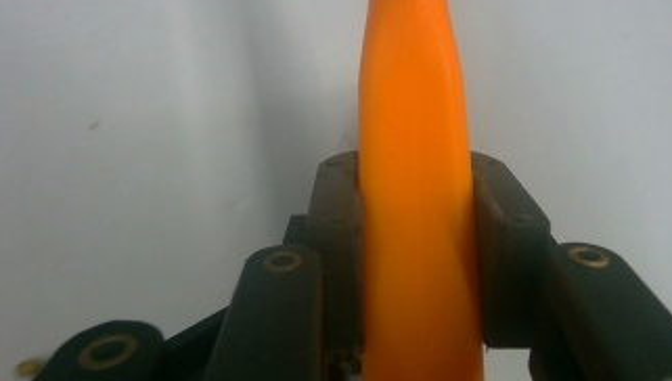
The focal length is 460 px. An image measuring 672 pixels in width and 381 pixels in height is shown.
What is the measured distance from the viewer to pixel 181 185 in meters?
0.14

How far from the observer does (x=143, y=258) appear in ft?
0.43

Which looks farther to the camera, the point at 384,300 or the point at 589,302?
the point at 384,300

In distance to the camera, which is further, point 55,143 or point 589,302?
point 55,143

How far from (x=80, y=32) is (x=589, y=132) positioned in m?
0.18

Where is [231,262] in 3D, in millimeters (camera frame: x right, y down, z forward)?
(-30, 21, 136)

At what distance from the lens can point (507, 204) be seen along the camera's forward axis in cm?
7.9

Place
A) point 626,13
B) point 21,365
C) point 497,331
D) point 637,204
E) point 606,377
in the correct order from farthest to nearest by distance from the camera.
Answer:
point 626,13, point 637,204, point 21,365, point 497,331, point 606,377

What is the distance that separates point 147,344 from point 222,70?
0.349ft

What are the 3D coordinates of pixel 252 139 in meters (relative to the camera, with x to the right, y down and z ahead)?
(-0.026, -0.016, 0.146)

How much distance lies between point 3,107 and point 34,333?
6.3 cm

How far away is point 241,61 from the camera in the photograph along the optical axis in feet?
0.50

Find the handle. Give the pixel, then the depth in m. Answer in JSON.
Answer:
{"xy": [413, 103], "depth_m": 0.082}

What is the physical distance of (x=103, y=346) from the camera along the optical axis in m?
0.06

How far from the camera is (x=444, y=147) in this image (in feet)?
0.27

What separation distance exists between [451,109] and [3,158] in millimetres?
121

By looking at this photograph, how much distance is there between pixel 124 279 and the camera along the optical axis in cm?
12.9

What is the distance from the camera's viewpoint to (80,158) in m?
0.13
